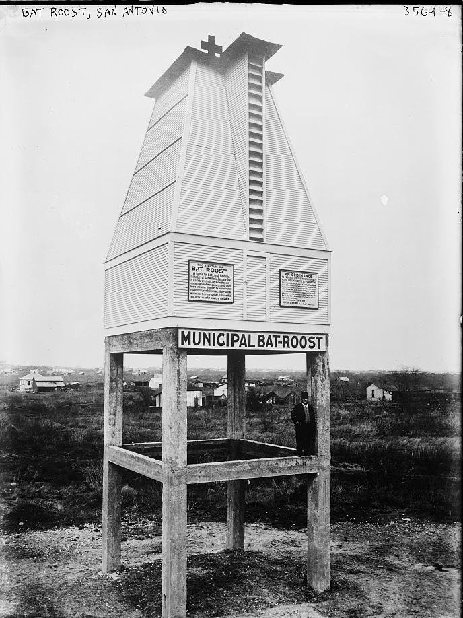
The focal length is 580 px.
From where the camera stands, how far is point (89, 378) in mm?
38750

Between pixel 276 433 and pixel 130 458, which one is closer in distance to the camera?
pixel 130 458

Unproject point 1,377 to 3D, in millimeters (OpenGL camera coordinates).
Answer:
(-7022, -2087, -17594)

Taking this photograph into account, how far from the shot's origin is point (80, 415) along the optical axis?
35531 millimetres

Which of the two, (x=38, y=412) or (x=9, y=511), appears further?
(x=38, y=412)

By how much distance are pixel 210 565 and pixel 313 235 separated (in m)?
9.61

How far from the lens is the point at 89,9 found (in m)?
11.2

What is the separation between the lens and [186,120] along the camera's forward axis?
13.1 m

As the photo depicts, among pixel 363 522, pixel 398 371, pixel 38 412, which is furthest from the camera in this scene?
pixel 398 371

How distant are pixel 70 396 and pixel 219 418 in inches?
385

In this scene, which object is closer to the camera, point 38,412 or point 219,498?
point 219,498

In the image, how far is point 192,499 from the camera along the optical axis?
81.5 ft

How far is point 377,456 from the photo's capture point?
102 feet

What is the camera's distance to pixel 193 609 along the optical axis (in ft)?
43.2

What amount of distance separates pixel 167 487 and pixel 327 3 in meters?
10.2

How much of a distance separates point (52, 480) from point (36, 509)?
3.74 m

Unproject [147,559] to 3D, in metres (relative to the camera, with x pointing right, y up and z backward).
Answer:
(-2.49, -7.36, -16.95)

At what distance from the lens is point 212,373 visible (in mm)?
61469

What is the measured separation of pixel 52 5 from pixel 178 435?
8.88 meters

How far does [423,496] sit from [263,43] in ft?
67.6

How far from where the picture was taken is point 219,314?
12.8m

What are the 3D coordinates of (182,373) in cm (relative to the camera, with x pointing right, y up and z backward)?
(-105, -138, -1236)

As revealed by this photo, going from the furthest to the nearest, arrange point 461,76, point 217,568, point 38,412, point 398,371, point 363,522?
point 398,371, point 38,412, point 363,522, point 217,568, point 461,76
